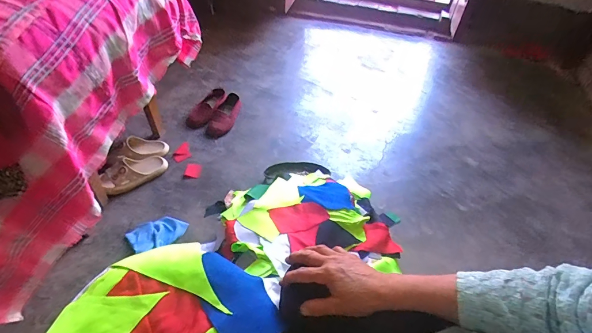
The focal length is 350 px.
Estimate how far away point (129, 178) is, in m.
1.063
